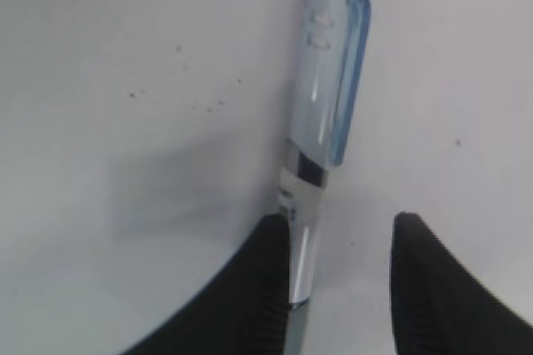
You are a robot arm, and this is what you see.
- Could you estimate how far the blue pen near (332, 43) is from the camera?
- 118 mm
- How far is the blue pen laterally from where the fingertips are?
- 2 mm to the left
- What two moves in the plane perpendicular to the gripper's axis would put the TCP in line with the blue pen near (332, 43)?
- 2 mm to the left, 45 mm up
